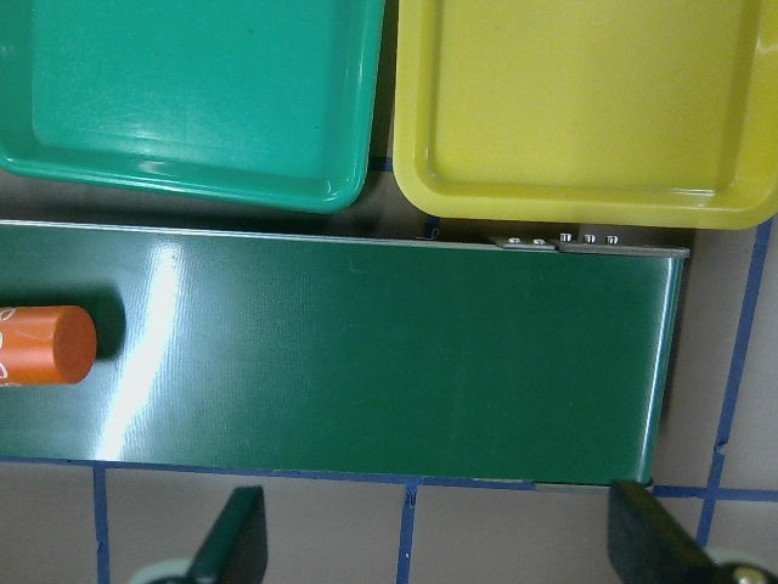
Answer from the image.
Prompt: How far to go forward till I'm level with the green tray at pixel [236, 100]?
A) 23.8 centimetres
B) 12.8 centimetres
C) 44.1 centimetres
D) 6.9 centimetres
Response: A

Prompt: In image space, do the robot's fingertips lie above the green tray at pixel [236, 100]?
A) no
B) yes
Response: A

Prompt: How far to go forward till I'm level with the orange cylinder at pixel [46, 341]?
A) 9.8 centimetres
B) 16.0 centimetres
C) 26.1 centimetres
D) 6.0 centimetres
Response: B

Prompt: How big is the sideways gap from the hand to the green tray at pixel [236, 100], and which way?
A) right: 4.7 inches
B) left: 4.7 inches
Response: B

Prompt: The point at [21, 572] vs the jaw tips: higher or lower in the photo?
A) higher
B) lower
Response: B

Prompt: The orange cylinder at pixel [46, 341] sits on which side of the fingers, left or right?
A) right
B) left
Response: B

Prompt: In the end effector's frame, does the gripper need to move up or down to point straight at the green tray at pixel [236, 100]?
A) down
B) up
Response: B

